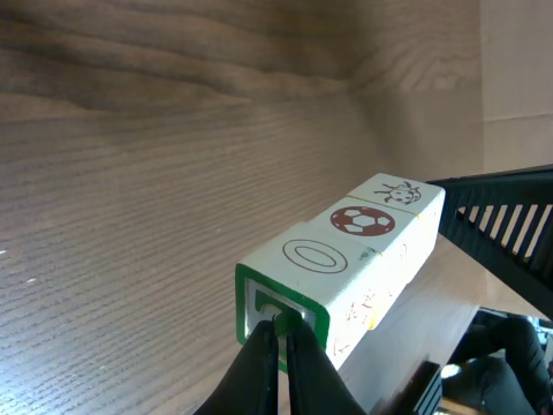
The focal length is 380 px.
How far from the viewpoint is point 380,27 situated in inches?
15.66

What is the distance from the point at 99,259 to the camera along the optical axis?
18.7 centimetres

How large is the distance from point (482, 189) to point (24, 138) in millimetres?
190

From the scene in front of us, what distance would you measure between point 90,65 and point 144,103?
31 mm

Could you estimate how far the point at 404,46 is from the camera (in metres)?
0.45

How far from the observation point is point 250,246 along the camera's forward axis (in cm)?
26.6

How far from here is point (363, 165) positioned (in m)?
0.38

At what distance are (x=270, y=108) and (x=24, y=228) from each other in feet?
0.57

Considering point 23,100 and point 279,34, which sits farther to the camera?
point 279,34

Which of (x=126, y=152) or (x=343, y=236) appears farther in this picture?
(x=126, y=152)

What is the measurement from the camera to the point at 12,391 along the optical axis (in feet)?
0.53

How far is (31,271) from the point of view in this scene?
16.5cm

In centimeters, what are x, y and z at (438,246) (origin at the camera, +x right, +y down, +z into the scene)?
(24.8, 5.9, 56.5)

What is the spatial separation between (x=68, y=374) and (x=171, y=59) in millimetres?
172

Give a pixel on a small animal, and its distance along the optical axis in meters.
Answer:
(399,194), 0.137 meters

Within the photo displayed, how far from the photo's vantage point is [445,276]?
1.974 ft

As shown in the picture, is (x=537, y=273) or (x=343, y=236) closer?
(x=343, y=236)

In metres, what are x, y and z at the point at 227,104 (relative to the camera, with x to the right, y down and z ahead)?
(-0.032, -0.067, 0.245)
